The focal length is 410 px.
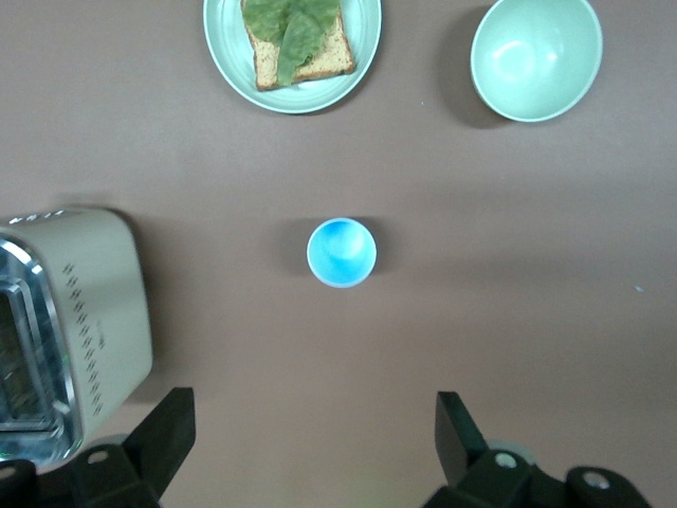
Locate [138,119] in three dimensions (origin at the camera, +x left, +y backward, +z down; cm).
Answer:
(25.5, -50.8, -17.4)

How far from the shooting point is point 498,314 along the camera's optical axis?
0.556m

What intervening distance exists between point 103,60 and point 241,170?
0.686 feet

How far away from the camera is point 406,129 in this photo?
50.3cm

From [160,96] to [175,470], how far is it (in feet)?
1.591

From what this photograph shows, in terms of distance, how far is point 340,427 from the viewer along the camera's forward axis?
1.984 feet

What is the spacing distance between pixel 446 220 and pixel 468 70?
0.181m

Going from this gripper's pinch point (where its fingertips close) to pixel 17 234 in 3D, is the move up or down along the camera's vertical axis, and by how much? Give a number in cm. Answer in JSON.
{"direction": "up", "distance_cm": 8.4}

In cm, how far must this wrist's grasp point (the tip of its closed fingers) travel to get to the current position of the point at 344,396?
45.0

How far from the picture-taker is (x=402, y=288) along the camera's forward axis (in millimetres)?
552

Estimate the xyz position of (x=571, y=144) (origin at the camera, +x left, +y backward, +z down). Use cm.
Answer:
(-28.3, -50.2, -14.1)

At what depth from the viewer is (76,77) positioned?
499mm

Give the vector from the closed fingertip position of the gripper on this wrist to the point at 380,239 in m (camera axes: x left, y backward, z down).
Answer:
(-0.061, -0.373, -0.087)

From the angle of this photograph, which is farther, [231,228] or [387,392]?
[387,392]

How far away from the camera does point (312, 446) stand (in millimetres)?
614

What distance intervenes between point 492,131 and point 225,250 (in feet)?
1.219

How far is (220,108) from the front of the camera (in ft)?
1.651

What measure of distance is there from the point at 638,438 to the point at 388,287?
43.7cm

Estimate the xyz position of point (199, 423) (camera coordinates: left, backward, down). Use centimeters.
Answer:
(21.3, -61.0, 24.7)

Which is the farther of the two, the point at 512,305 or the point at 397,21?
the point at 512,305

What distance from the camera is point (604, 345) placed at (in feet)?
1.846

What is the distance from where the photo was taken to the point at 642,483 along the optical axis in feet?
2.014

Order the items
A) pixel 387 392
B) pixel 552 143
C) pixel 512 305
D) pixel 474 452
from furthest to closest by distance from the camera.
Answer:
pixel 387 392 > pixel 512 305 > pixel 552 143 > pixel 474 452

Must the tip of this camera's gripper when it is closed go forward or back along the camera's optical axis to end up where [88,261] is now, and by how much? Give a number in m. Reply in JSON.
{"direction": "forward", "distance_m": 0.271}

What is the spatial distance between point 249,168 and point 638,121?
0.481m

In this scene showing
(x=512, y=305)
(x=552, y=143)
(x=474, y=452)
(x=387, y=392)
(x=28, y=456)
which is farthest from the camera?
(x=387, y=392)

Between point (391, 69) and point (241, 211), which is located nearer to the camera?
point (391, 69)
